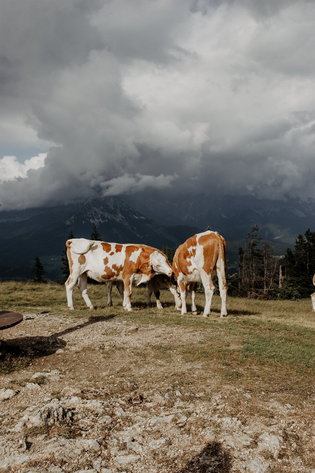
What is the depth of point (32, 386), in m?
5.84
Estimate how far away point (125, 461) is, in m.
3.74
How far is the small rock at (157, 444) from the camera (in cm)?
403.9
